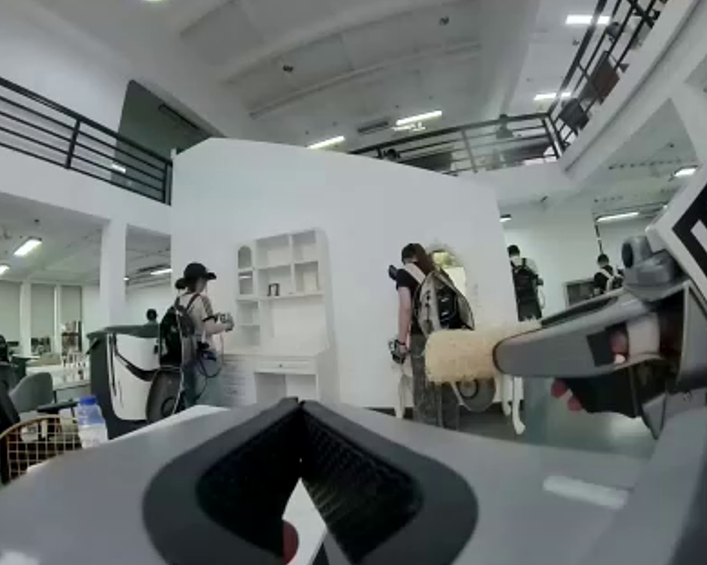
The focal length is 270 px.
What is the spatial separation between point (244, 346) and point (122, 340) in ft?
4.032

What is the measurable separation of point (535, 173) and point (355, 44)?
13.593ft

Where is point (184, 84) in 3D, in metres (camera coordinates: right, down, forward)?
(-2.886, -3.617, 3.609)

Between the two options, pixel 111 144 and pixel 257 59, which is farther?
pixel 257 59

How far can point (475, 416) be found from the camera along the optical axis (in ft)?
7.810

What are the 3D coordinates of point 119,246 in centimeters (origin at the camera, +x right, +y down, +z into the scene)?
(-269.4, -40.7, 244.0)

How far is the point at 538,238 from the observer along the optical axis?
4775 mm

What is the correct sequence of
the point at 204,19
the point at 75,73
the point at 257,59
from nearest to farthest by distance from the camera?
1. the point at 75,73
2. the point at 204,19
3. the point at 257,59

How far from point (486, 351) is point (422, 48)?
6941mm

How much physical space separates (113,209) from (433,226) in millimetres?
3554

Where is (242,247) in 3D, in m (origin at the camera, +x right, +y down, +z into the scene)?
(-1.168, -0.367, 2.725)

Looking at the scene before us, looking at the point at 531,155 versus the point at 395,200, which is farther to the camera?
the point at 531,155

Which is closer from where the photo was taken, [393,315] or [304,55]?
[393,315]

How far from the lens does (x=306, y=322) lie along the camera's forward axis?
270.5cm

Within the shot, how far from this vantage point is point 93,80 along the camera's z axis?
208.5cm

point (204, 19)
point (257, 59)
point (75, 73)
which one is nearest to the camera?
point (75, 73)

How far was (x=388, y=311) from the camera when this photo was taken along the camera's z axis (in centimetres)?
258.7

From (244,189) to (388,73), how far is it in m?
4.743

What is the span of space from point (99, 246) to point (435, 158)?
6041 millimetres

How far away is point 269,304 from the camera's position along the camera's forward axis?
277.9 centimetres

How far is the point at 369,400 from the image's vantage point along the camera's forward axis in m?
2.570

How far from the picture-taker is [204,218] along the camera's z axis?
310.7cm

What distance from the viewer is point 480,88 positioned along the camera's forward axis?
231.09 inches
